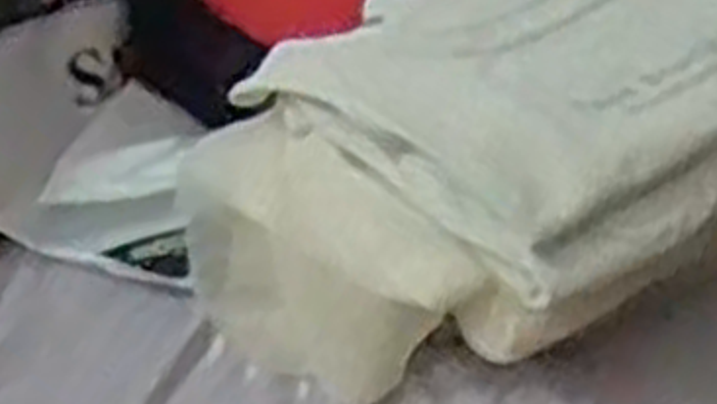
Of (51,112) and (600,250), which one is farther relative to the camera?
(51,112)

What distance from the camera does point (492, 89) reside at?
0.740m

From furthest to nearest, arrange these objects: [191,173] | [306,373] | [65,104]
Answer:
[65,104], [191,173], [306,373]

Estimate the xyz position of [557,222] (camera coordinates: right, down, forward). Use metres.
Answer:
(0.090, 0.009, 0.680)

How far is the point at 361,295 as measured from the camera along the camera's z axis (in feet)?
2.428

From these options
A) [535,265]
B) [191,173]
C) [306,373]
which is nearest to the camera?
[535,265]

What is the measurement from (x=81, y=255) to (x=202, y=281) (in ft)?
0.277

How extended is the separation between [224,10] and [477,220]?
348 millimetres

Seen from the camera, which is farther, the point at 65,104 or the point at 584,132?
the point at 65,104

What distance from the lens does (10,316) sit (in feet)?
2.737

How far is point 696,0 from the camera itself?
2.561 feet

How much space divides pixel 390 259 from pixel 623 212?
115 millimetres

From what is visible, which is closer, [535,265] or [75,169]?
[535,265]

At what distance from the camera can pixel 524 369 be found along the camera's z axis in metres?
0.714

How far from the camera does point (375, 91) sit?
0.747 meters

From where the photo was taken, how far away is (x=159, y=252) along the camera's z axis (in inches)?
33.21

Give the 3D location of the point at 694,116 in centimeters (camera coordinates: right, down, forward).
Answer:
(16.5, -4.2, 73.2)

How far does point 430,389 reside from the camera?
72.5 cm

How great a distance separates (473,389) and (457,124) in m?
0.125

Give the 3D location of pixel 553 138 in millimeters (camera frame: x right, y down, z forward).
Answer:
(92, -30, 712)

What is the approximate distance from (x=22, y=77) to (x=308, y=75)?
0.220 m

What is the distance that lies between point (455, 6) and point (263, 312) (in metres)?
0.193

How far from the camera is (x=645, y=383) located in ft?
2.374
